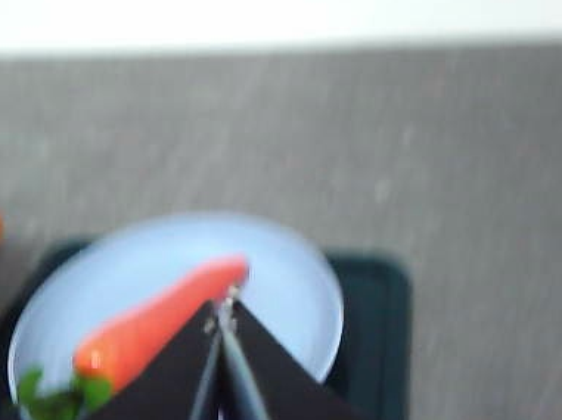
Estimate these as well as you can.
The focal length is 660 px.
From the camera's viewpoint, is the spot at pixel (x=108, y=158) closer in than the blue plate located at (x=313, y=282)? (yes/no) No.
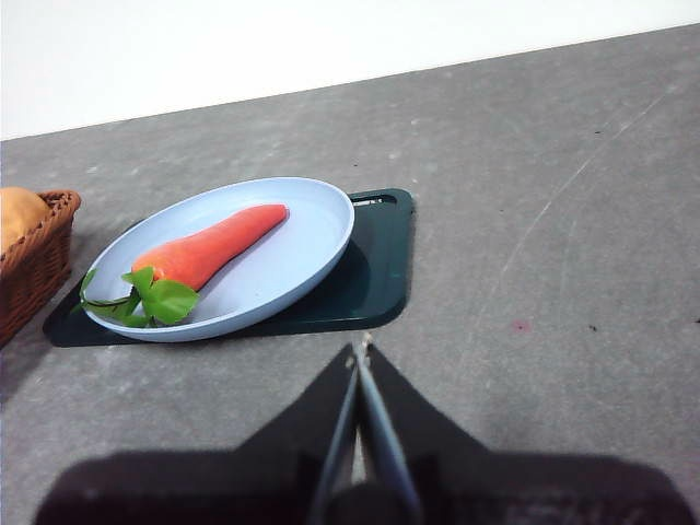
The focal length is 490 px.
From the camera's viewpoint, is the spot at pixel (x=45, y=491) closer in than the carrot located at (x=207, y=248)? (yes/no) Yes.
